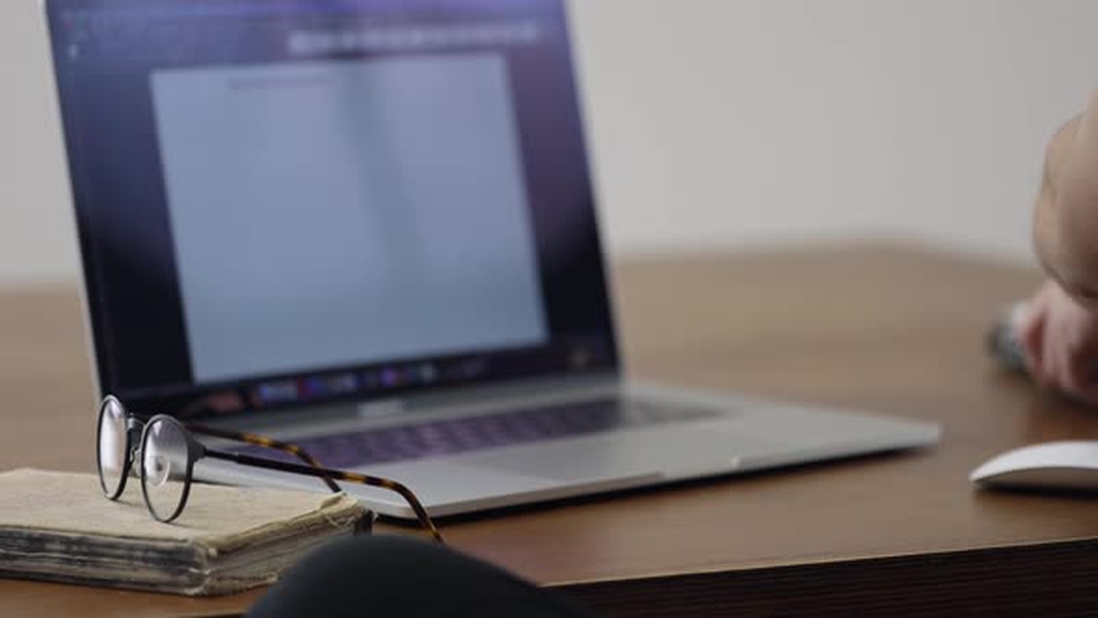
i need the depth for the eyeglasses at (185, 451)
I'd estimate 4 ft.
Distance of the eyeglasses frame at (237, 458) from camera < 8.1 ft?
Yes.
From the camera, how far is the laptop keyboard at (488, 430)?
I'd say 5 ft.
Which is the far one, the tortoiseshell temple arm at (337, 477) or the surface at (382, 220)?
That's the surface at (382, 220).
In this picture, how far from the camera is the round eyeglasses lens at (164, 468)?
4 ft.
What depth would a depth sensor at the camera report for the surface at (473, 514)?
The surface at (473, 514) sits about 4 ft away.
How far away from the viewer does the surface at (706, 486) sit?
I'd say 4 ft.
